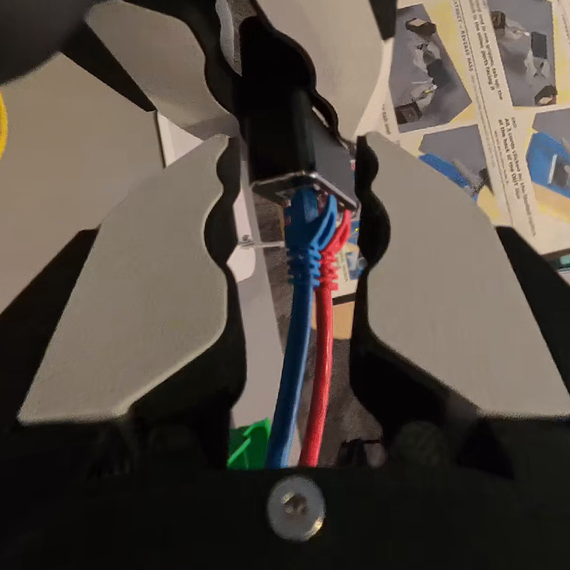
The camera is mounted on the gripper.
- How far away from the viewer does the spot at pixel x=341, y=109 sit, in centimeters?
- Around 14.3 cm
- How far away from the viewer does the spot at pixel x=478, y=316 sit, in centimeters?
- Around 7.8 cm
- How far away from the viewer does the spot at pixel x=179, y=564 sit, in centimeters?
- Around 5.4 cm
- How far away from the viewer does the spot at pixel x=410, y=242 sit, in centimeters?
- Around 9.0 cm
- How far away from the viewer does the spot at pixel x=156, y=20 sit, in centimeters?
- Around 11.3 cm
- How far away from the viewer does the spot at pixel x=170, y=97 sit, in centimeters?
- Around 13.8 cm
